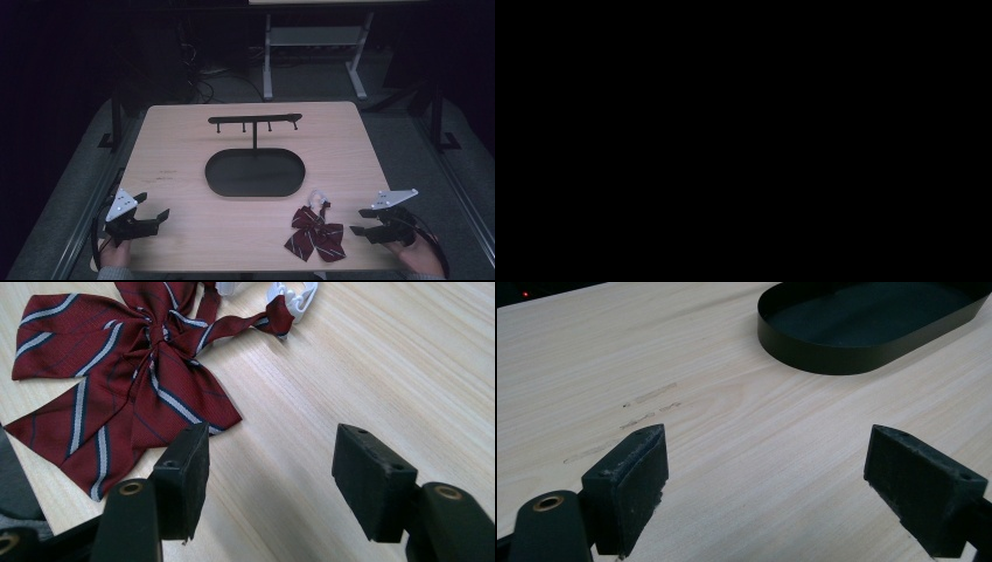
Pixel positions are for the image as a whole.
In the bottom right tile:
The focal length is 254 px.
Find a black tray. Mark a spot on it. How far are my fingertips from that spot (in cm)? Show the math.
Where the fingertips would meet: at (766, 439), depth ≈ 11.4 cm
Black tray: at (847, 352), depth ≈ 22.7 cm
Forward = object depth - fingertip depth = 22.7 - 11.4 = 11.3 cm
Right of the fingertips ≈ 8.3 cm
Down from the fingertips ≈ -7.0 cm
Total distance = sqrt(forward^2 + right^2 + down^2) = sqrt(11.3^2 + 8.3^2 + (-7.0)^2) = 15.7 cm
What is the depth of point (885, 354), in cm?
23.9
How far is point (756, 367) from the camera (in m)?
0.26
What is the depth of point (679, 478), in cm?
18.2
